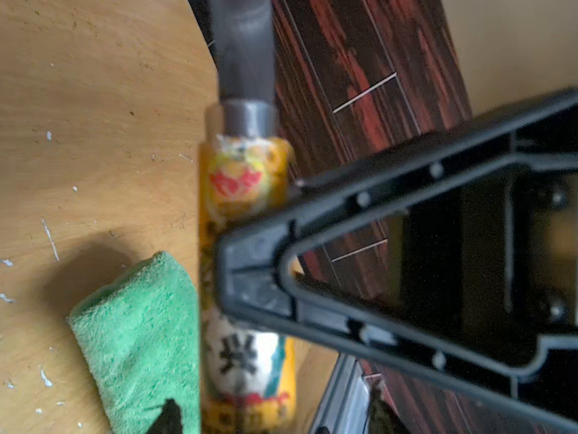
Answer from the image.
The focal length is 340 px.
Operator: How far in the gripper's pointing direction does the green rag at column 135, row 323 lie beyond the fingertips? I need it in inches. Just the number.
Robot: 4.4
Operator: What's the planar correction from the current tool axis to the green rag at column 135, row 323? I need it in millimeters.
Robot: 89 to the left, 68 down
